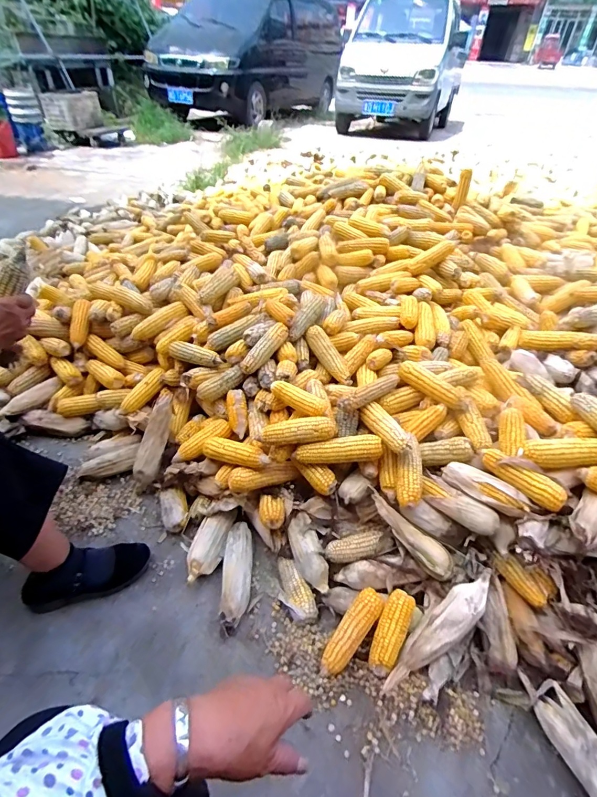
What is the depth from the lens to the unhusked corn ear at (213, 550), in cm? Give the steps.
Edge pixels: (216, 513), (192, 582)
Real size parallel to the image plane ≈ 16.2 cm
Apparent size = sqrt((216 - 192)^2 + (582 - 513)^2) = 73 px
Focal length ≈ 400 px
Depth = focal length * real size / apparent size = 400 * 16.2 / 73 = 88.8 cm
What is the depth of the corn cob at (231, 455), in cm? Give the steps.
Edge pixels: (203, 446), (269, 462)
Real size parallel to the image plane ≈ 15.5 cm
Apparent size = sqrt((269 - 203)^2 + (462 - 446)^2) = 68 px
Depth = focal length * real size / apparent size = 400 * 15.5 / 68 = 91.2 cm
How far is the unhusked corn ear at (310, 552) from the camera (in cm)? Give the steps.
Edge pixels: (296, 513), (322, 594)
Real size parallel to the image plane ≈ 17.6 cm
Apparent size = sqrt((322 - 296)^2 + (594 - 513)^2) = 85 px
Depth = focal length * real size / apparent size = 400 * 17.6 / 85 = 82.8 cm
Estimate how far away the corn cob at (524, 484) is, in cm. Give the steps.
Edge pixels: (483, 450), (565, 505)
Real size parallel to the image plane ≈ 18.6 cm
Apparent size = sqrt((565 - 483)^2 + (505 - 450)^2) = 99 px
Depth = focal length * real size / apparent size = 400 * 18.6 / 99 = 75.2 cm
